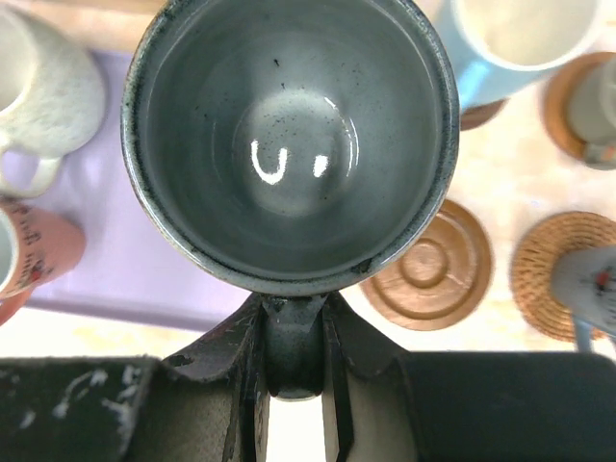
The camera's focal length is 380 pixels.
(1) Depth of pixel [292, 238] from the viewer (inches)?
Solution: 4 in
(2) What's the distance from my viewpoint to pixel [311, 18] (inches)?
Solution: 4 in
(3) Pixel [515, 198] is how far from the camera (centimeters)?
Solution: 31 cm
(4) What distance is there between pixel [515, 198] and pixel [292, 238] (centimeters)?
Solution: 27 cm
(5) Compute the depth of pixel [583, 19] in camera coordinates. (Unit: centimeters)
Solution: 21 cm
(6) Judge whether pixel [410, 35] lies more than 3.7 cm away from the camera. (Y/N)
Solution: Y
